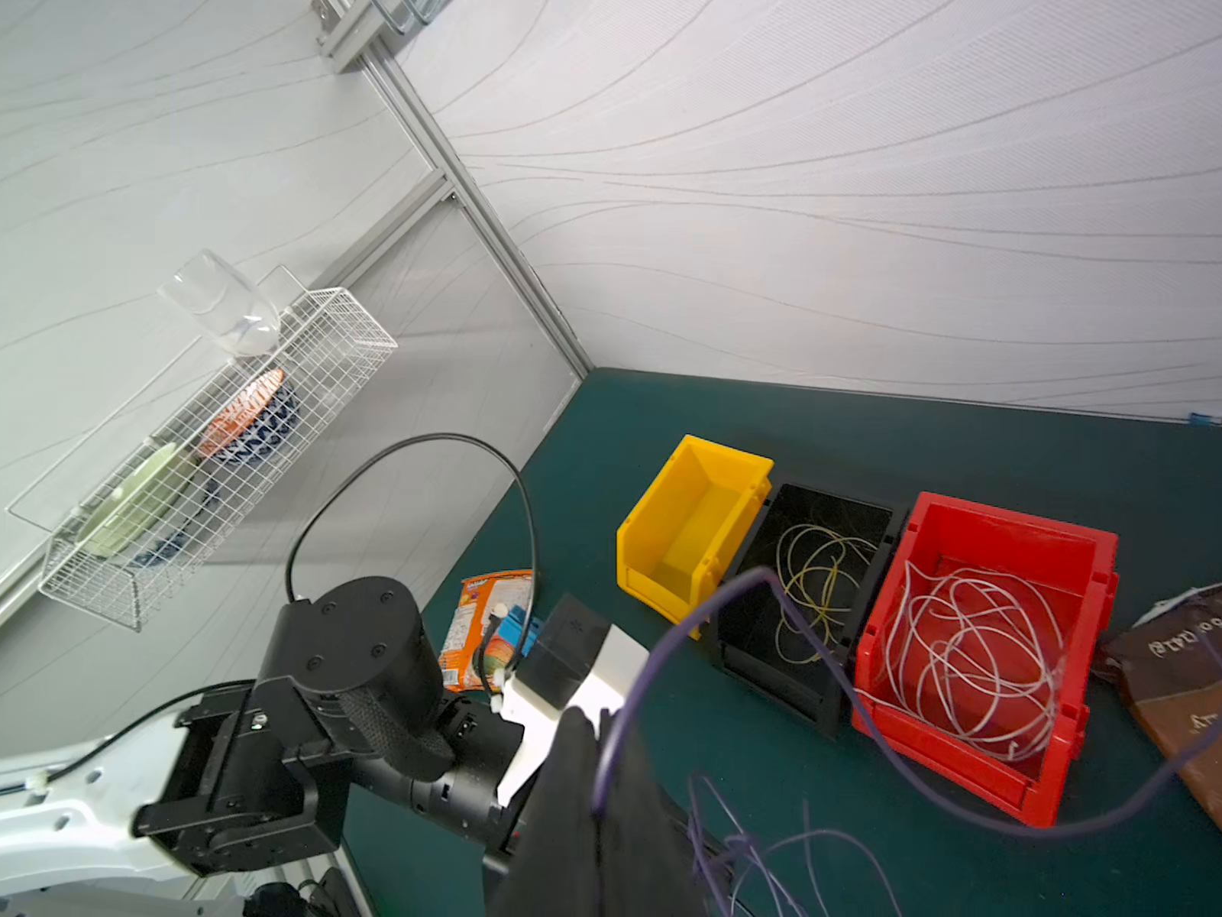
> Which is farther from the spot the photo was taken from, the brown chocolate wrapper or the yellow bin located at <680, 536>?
the yellow bin
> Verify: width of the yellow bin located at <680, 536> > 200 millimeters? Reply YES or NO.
NO
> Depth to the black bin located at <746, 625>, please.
~509 millimeters
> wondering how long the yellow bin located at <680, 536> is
~185 millimeters
